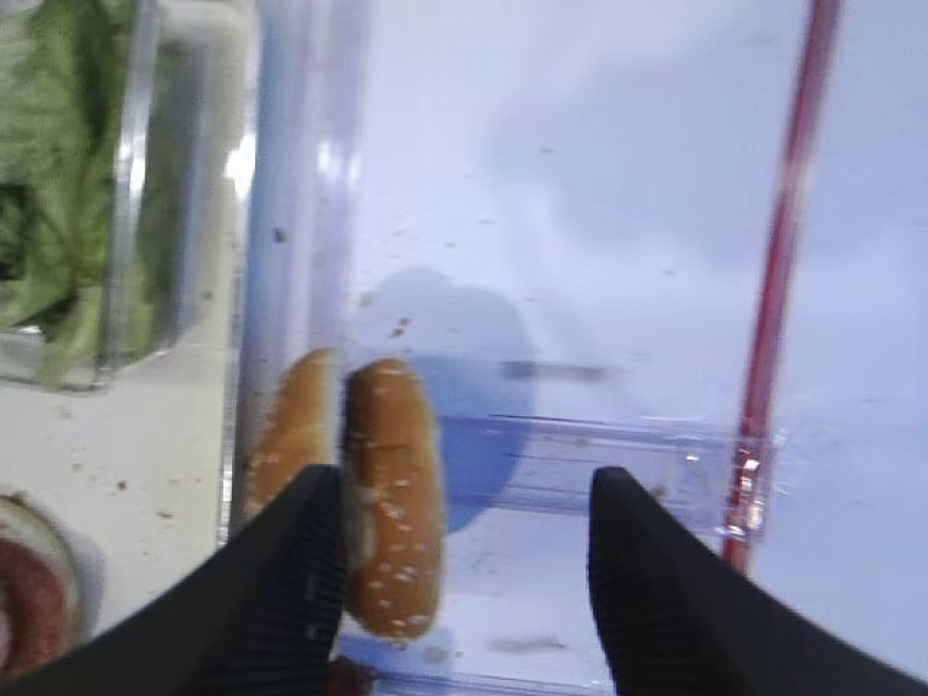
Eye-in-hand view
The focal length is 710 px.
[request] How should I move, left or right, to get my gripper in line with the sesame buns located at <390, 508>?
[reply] left
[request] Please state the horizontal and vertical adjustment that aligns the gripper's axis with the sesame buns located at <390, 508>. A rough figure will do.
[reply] left 1 inch / down 2 inches
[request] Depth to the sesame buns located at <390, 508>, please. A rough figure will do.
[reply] 8 inches
